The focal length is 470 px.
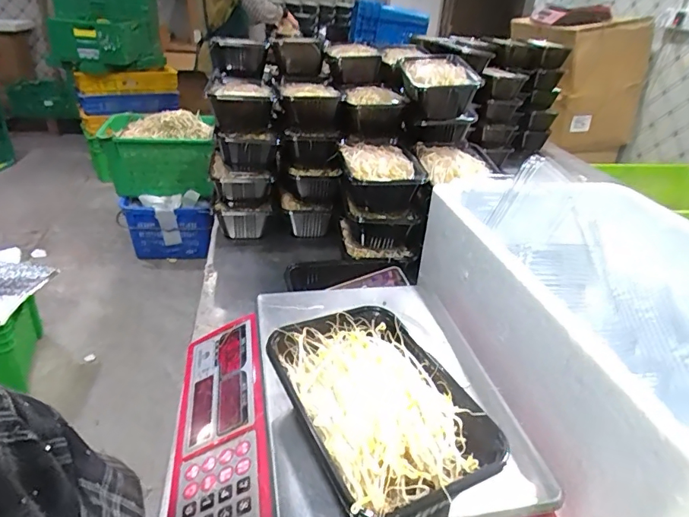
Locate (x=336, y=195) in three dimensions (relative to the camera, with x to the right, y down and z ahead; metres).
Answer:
(-0.016, -0.121, 0.902)

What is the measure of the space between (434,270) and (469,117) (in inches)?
13.80

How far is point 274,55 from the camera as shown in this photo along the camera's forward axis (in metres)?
1.037

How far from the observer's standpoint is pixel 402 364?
37.8 centimetres

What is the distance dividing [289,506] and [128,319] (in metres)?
1.880

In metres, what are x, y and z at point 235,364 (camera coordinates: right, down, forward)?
(-0.121, 0.118, 0.530)

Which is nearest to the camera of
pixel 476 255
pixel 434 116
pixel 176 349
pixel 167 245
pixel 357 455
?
pixel 357 455

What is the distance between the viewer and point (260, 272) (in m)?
0.825

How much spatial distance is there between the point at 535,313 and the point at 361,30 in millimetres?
2126

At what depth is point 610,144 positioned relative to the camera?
2506mm

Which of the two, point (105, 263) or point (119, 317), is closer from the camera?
point (119, 317)

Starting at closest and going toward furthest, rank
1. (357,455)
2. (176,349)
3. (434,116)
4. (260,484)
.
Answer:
(357,455)
(260,484)
(434,116)
(176,349)

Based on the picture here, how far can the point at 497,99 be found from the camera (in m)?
1.292

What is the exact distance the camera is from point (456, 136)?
0.894 metres

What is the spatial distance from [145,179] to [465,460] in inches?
91.16

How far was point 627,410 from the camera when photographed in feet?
1.113

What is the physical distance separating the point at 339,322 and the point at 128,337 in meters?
1.773

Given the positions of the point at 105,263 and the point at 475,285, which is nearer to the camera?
the point at 475,285

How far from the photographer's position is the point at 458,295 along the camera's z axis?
604 mm

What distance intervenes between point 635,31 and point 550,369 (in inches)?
90.35

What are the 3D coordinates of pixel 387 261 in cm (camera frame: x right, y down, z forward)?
(6.7, 0.4, 75.3)

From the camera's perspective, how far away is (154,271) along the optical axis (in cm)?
232.2

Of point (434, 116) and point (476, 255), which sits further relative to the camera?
point (434, 116)
